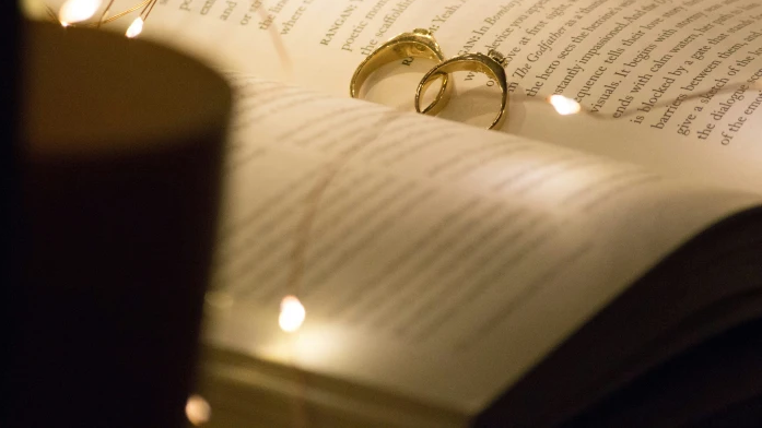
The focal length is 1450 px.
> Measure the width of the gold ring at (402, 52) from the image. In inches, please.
0.8 in
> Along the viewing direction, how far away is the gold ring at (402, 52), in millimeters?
332 mm
